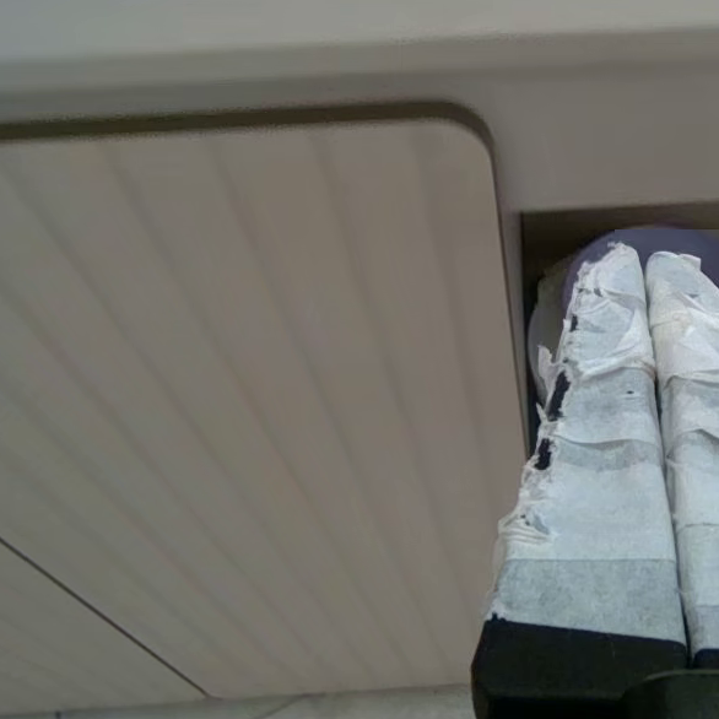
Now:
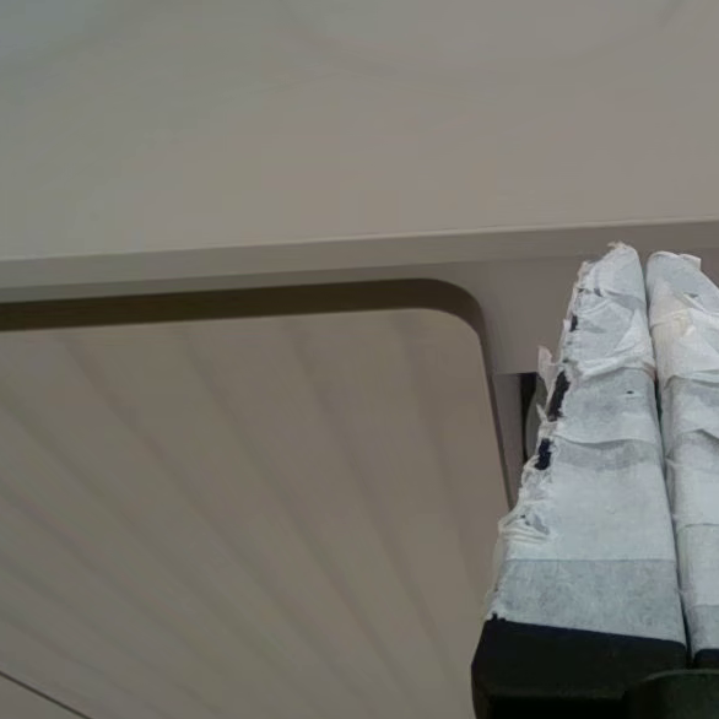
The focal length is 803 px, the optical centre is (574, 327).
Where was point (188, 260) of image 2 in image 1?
[223, 66]
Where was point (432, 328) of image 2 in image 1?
[448, 146]
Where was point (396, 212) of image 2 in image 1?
[415, 25]
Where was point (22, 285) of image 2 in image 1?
[67, 93]
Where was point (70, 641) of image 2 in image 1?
[91, 525]
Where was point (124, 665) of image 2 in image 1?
[141, 556]
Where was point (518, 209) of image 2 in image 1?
[528, 21]
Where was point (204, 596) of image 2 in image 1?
[222, 469]
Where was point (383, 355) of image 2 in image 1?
[401, 174]
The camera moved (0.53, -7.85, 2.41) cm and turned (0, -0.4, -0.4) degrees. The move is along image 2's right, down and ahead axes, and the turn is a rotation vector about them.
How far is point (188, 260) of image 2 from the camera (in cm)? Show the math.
Same point in image 1: (223, 66)
Lens distortion: small
Corrected for the turn = (223, 66) rotated by (0, 0.4, 0.4) degrees = (231, 64)
Disparity in y = 64 - 260 = -196 px
Pixels from centre = 64 - 327 = -263 px
Depth = (focal length * move down - pixels from centre * move ahead) / disparity = (803 * (-7.85) - (-263) * 2.41) / (-196) = (-6303.55 - (-633.83)) / (-196) = -5669.72 / (-196) = 28.9 cm
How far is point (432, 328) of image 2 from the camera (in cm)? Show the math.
Same point in image 1: (448, 146)
Lens distortion: small
Corrected for the turn = (448, 146) rotated by (0, 0.4, 0.4) degrees = (455, 145)
Disparity in y = 145 - 328 = -183 px
Pixels from centre = 145 - 327 = -182 px
Depth = (focal length * move down - pixels from centre * move ahead) / disparity = (803 * (-7.85) - (-182) * 2.41) / (-183) = (-6303.55 - (-438.62)) / (-183) = -5864.93 / (-183) = 32.0 cm
